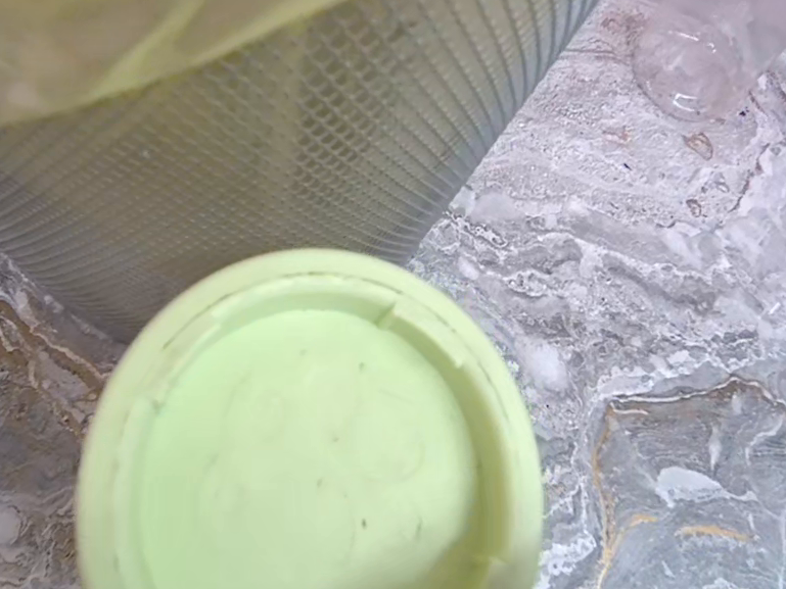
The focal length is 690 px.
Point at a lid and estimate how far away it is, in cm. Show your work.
Pixel: (311, 505)
Edge pixels: (78, 512), (542, 512)
Span in the image = 542 - 78 = 464 px
True span ~ 7.8 cm
Distance from the camera = focal length * true span / span in the image = 690 * 7.8 / 464 = 11.6 cm
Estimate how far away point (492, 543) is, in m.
0.120
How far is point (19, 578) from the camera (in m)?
0.221
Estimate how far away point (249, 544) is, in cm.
11.5
